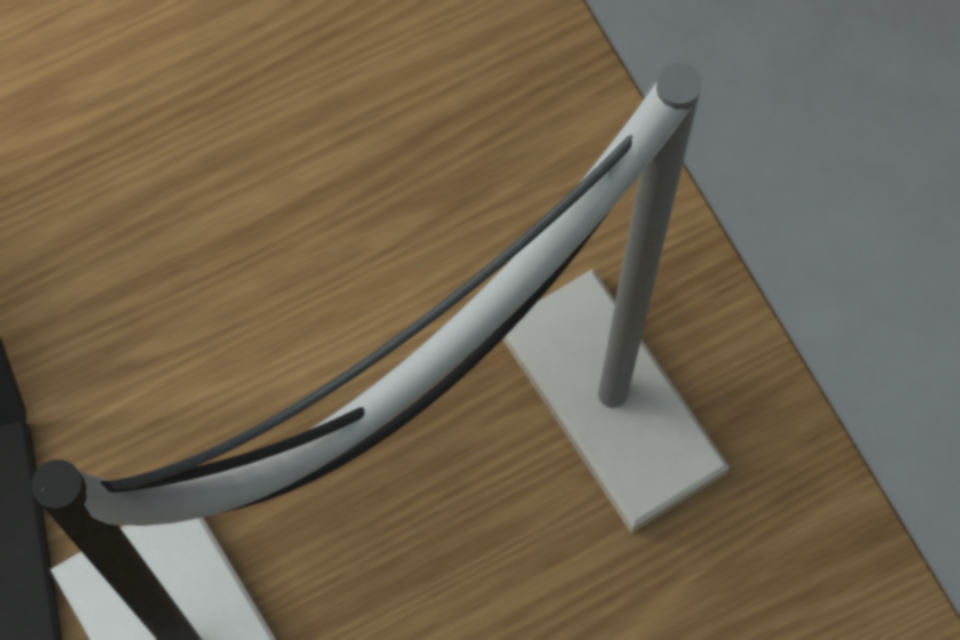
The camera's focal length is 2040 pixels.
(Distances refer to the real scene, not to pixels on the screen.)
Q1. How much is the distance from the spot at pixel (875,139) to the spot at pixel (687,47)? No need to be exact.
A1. 0.2 m

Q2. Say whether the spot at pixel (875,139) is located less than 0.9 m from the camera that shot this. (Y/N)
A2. N

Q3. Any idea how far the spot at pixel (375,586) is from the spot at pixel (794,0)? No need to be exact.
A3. 1.1 m

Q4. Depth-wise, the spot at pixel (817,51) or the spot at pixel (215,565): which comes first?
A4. the spot at pixel (215,565)

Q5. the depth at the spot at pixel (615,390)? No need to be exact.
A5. 0.9 m

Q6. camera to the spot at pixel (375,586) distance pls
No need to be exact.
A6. 0.9 m

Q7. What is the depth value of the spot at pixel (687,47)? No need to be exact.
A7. 1.8 m

